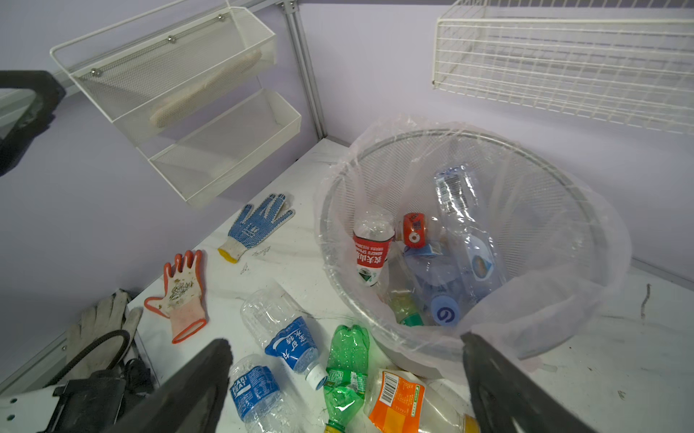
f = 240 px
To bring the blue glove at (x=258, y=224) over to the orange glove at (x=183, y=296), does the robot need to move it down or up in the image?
down
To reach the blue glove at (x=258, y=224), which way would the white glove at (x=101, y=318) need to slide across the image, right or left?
right
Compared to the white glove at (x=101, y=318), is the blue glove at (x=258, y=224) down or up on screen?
up
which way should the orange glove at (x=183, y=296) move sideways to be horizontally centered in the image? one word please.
right
